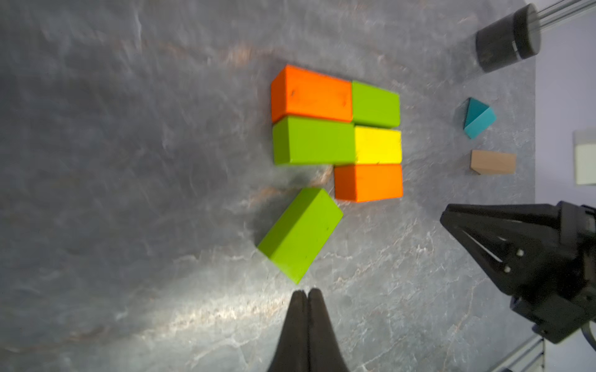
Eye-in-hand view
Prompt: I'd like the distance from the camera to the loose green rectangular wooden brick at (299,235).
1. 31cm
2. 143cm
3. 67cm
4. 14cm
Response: 4

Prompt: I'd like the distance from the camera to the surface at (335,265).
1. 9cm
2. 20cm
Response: 2

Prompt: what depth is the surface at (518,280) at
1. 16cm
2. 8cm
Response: 1

